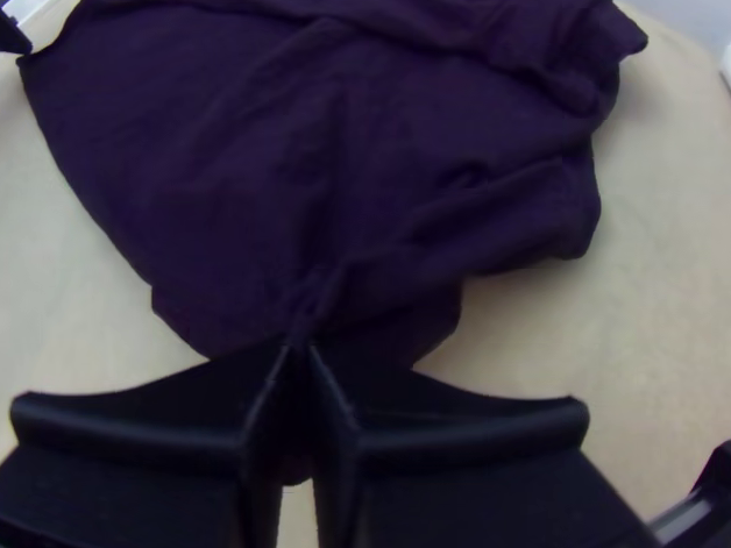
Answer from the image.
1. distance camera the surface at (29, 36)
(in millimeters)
367
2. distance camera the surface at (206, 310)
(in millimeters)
157
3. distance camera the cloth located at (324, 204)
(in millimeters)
184
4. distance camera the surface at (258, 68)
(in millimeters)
223
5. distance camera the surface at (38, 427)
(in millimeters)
31
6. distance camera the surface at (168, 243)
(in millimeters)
180
